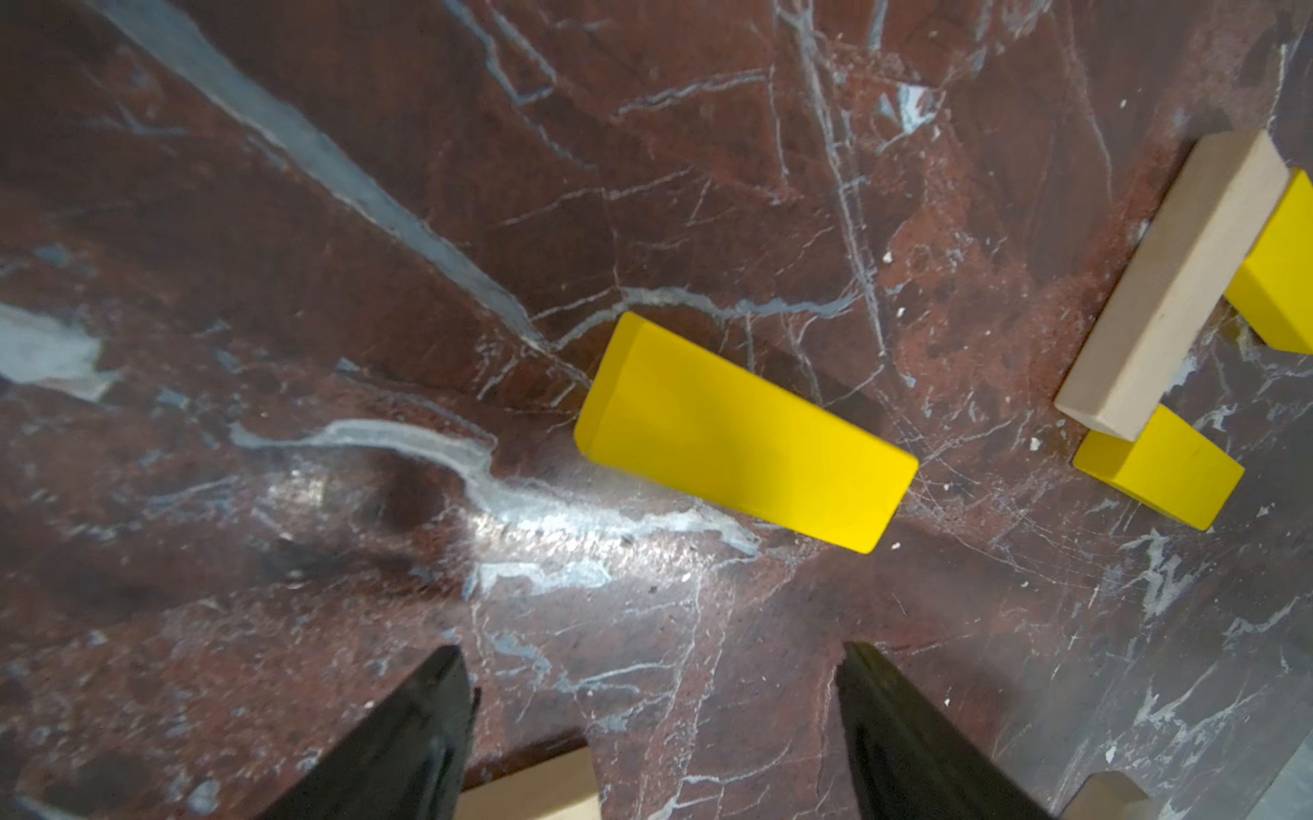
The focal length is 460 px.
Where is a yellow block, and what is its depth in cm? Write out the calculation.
Pixel: (681, 419)
Opposite edges: (714, 502), (773, 385)
Size in the image = √((773 - 714)² + (502 - 385)²) = 131 px
True size ≈ 2.9 cm
Distance = focal length × true size / size in the image = 460 × 2.9 / 131 = 10.2 cm
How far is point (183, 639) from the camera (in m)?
0.09
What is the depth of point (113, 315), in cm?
7.6
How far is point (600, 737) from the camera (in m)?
0.14
